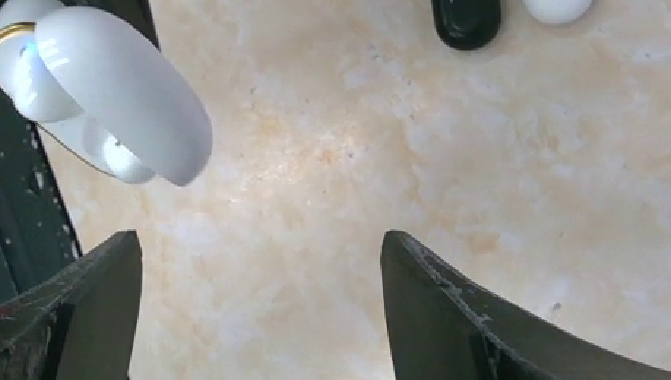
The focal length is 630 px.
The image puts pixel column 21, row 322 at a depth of 8.7 centimeters.
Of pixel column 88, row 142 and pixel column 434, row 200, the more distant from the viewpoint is pixel column 434, row 200.
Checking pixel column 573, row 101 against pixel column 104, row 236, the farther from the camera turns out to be pixel column 104, row 236.
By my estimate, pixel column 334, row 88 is 42.8 centimeters from the camera.
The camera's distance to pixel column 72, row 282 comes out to 10.5 centimeters.
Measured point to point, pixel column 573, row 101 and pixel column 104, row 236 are 34.2 centimeters apart.
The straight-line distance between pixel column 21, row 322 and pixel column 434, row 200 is 34.8 centimeters.
